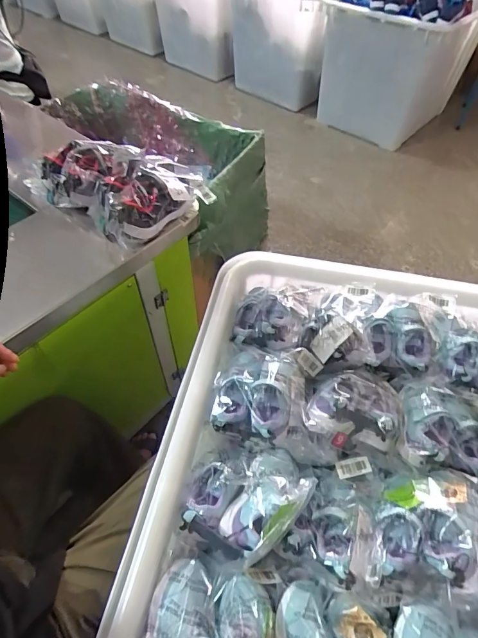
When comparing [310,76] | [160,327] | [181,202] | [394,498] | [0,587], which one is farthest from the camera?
[310,76]

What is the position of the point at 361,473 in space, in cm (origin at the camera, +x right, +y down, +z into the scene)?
(19.3, 24.4, 57.5)

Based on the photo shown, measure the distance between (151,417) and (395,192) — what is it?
1.78 metres

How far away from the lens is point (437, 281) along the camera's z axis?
2.386 feet

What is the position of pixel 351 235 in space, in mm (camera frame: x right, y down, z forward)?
(588, -434, 1902)

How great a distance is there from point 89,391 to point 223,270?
65.3 cm

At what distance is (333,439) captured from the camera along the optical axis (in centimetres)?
57.0

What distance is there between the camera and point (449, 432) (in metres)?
0.57

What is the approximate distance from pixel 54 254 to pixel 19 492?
42.9 cm

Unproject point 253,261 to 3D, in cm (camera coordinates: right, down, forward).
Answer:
(3.0, -12.0, 76.3)

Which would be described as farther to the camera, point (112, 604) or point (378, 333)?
point (378, 333)

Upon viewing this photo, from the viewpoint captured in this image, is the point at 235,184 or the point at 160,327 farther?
the point at 235,184

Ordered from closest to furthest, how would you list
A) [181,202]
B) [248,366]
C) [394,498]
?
1. [394,498]
2. [248,366]
3. [181,202]

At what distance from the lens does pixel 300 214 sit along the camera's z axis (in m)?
1.95

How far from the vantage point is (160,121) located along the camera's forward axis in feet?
4.21

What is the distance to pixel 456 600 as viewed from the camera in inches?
18.09

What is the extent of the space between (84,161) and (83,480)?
26.01 inches

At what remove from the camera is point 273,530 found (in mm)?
470

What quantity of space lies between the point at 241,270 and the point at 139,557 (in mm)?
513

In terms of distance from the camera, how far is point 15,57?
46.45 inches

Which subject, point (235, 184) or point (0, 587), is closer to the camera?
point (0, 587)

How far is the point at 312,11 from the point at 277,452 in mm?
2409

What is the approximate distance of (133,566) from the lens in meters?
0.47
